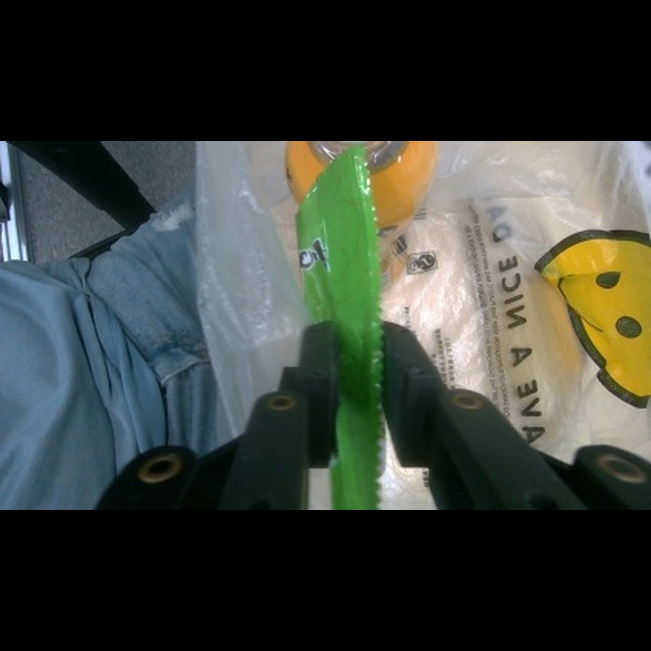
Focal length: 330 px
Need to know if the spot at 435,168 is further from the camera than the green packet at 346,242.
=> Yes.
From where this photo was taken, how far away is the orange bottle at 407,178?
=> ~11.6 cm.
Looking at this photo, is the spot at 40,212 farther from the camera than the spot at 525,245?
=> Yes.
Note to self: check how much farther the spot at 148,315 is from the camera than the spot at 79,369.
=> ~4.9 cm.
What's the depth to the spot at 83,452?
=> ~24.1 cm.
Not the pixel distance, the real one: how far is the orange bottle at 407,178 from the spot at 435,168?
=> ~1.8 cm.
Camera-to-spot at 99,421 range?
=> ~25.4 cm.
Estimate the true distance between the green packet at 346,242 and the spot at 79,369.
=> ~26.1 cm.
